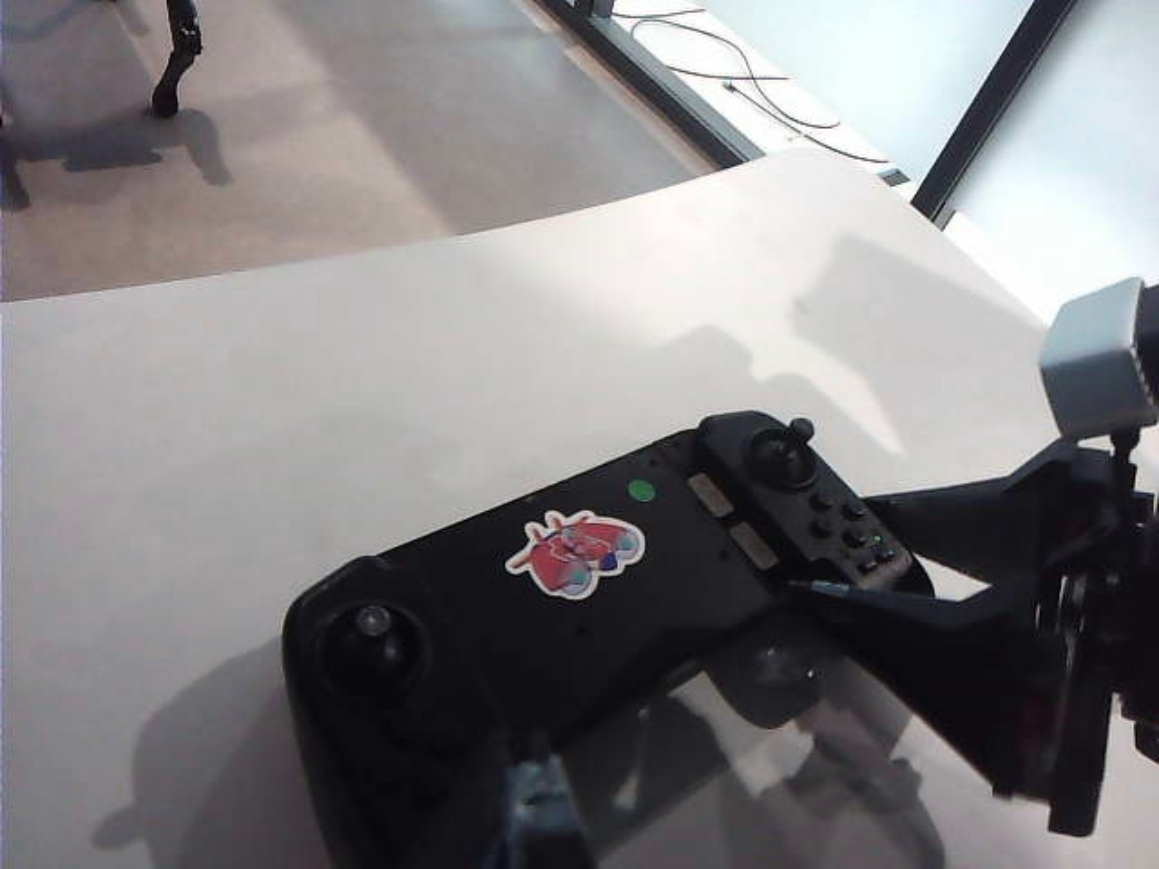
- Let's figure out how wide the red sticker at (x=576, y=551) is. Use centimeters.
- 3.8 cm
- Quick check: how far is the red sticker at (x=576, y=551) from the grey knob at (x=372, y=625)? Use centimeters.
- 7.9 cm
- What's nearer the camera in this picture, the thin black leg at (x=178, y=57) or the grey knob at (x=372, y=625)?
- the grey knob
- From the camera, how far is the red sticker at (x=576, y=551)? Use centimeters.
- 29.3 cm
